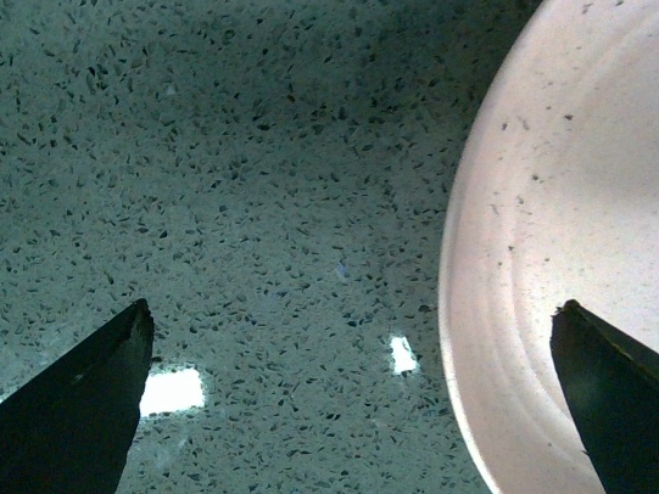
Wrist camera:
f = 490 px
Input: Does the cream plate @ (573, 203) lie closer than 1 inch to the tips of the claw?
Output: No.
